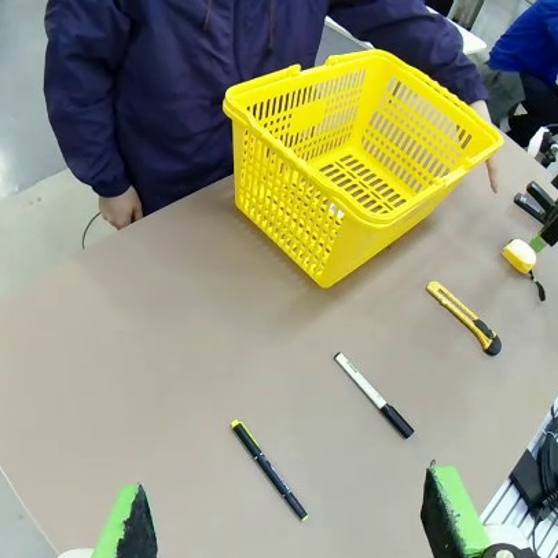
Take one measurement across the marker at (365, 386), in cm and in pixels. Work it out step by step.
Physical size: about 13.7 cm
Edges: (336, 354), (410, 435)
Size in pixels = sqrt((410 - 336)^2 + (435 - 354)^2) = 110 px
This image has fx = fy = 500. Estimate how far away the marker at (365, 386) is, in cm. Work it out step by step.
Distance = focal length * physical size / size in pixels = 500 * 13.7 / 110 = 62.3 cm
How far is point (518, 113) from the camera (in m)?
2.492
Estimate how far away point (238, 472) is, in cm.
52.8
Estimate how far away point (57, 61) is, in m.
0.609
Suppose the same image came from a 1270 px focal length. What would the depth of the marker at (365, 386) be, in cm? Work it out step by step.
Distance = focal length * physical size / size in pixels = 1270 * 13.7 / 110 = 158.2 cm
